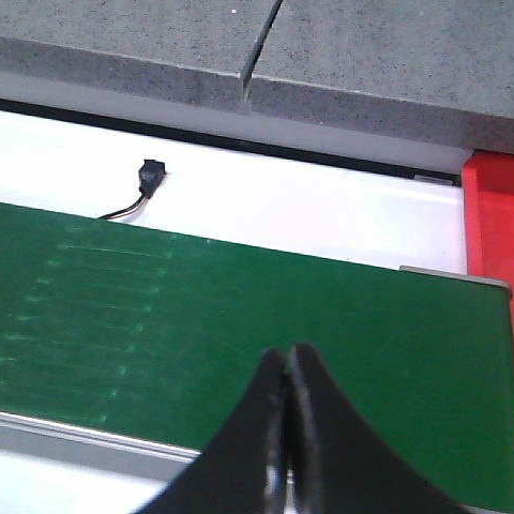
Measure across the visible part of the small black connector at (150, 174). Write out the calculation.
Actual span: about 3.6 cm
Edge pixels: (141, 193), (157, 161)
Span in pixels = sqrt((157 - 141)^2 + (193 - 161)^2) = 36 px
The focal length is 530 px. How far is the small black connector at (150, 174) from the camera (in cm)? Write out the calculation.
Depth = focal length * actual span / span in pixels = 530 * 3.6 / 36 = 53.0 cm
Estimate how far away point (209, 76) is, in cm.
47.6
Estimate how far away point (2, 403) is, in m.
0.298
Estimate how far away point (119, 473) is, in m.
0.345
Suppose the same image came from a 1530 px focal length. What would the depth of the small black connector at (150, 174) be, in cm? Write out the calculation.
Depth = focal length * actual span / span in pixels = 1530 * 3.6 / 36 = 153.0 cm
